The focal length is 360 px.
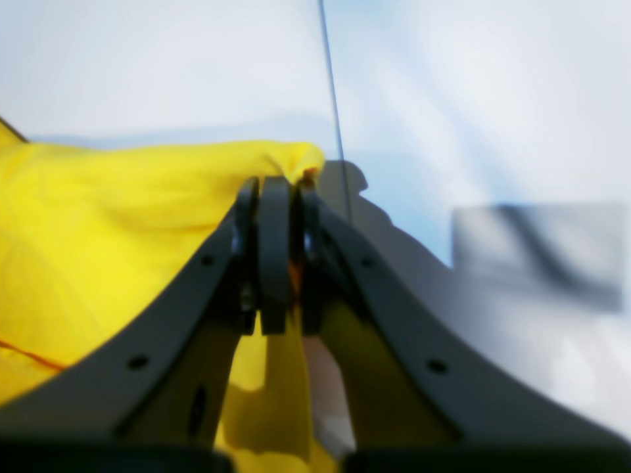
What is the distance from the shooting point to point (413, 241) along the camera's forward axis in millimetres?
128

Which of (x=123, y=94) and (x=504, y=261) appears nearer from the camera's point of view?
(x=504, y=261)

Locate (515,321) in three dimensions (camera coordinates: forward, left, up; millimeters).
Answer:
(120, -63, -27)

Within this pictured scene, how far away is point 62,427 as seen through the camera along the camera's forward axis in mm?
43

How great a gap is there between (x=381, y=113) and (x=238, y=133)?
0.193 feet

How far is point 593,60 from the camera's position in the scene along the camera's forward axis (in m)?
0.101

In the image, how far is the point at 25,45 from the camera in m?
0.199

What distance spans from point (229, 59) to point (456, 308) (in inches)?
5.08

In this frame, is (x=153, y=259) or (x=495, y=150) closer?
(x=495, y=150)

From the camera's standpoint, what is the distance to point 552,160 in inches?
4.28

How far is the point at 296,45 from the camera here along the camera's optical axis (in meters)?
0.132

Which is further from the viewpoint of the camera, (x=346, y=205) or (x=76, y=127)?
(x=76, y=127)

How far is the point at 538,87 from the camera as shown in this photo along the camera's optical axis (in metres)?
0.107

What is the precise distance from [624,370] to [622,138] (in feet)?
0.218

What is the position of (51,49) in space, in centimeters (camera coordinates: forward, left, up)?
(19.0, 14.9, 10.6)

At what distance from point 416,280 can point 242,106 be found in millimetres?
96

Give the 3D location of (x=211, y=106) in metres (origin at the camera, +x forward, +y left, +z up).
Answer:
(0.151, 0.045, 0.056)

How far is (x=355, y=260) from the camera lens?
0.273 ft

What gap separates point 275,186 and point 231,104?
0.211 ft

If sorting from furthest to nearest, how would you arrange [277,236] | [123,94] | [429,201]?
1. [123,94]
2. [429,201]
3. [277,236]

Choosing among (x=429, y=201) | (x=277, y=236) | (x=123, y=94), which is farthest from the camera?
(x=123, y=94)

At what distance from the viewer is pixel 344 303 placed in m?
0.079
